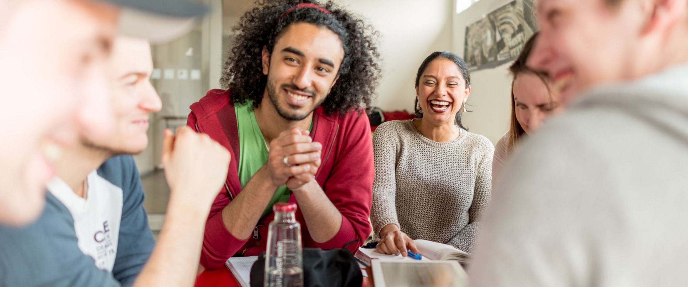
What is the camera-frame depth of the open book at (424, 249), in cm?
116.8
